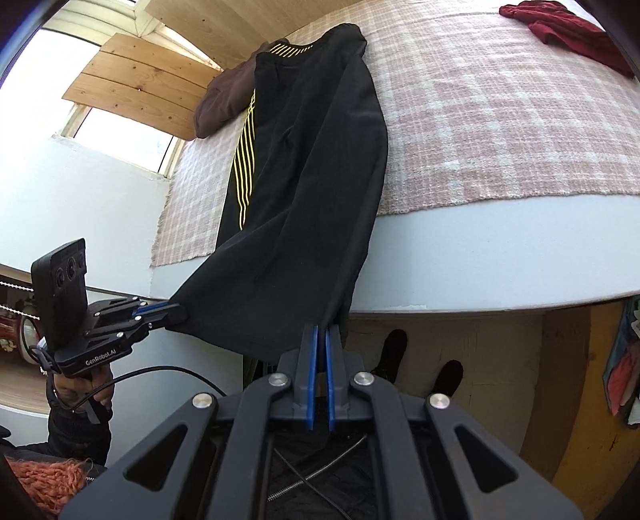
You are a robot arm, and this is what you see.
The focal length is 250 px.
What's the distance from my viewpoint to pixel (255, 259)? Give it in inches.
Roughly 6.9 in from the viewpoint.
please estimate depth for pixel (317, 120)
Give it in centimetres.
Approximately 19.6 cm.
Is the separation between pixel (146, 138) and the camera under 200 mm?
no
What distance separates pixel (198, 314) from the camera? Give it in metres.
Somewhere near 0.216 m.
